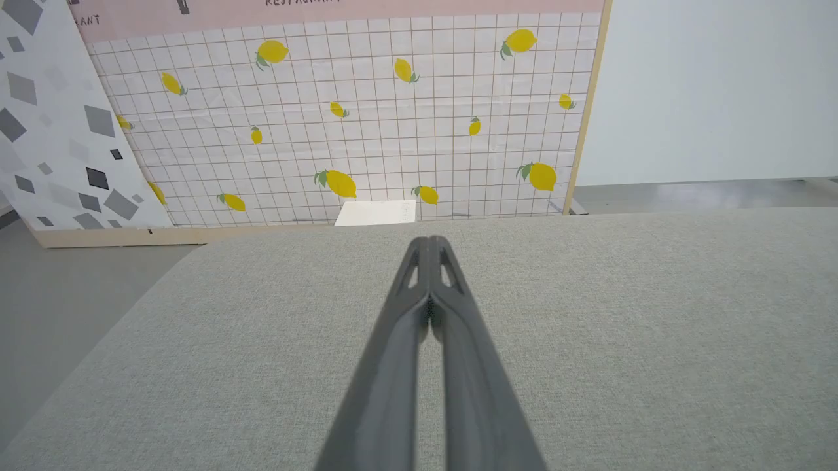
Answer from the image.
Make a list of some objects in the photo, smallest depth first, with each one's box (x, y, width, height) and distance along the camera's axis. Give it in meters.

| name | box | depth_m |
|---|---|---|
| white diamond-patterned sheet | [88, 13, 513, 214] | 0.841 |
| white paper sheet | [335, 200, 81, 26] | 0.919 |
| white board | [576, 0, 262, 185] | 0.976 |

